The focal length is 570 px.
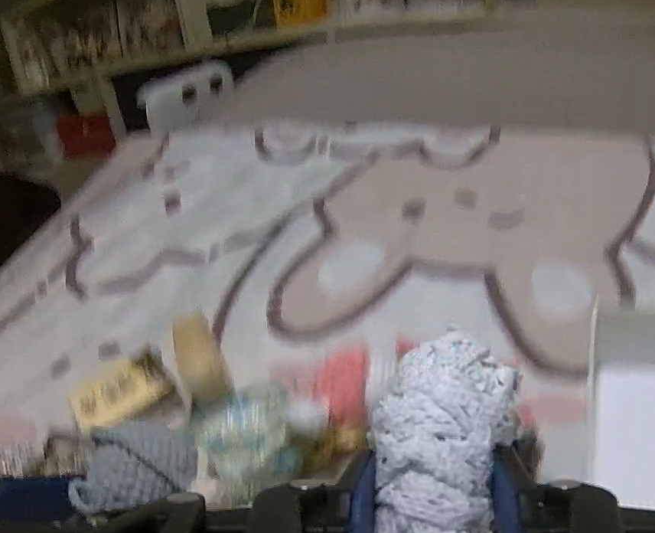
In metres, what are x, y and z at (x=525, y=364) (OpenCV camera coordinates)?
(0.128, 0.063, 0.350)

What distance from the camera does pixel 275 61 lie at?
107.9 cm

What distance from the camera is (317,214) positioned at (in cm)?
54.8

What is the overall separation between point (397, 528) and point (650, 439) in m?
0.229

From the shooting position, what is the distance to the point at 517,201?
0.502m

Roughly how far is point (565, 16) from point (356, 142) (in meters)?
0.669

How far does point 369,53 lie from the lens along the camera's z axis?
39.02 inches

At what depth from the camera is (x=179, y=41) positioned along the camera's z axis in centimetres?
132.4

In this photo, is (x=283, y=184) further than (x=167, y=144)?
No

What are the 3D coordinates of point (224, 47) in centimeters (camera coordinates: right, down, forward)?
(-26.0, -51.7, 127.6)

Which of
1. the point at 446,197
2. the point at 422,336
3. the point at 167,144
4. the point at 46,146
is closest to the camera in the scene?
the point at 422,336

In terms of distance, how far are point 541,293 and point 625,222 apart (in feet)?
0.390

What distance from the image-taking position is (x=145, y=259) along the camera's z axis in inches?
21.38

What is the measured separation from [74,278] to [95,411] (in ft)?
0.742

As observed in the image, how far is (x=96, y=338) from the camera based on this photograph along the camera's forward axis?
17.92 inches

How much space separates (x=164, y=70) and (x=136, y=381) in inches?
46.61

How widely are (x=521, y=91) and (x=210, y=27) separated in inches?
34.33

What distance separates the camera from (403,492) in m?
0.121

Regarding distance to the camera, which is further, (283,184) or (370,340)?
(283,184)

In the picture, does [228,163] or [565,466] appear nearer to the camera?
[565,466]

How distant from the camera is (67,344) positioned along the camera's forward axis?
454mm

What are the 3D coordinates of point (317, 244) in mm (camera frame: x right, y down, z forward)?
(-9, -19, 505)

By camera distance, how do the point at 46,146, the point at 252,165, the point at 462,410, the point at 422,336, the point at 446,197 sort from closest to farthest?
the point at 462,410
the point at 422,336
the point at 446,197
the point at 252,165
the point at 46,146
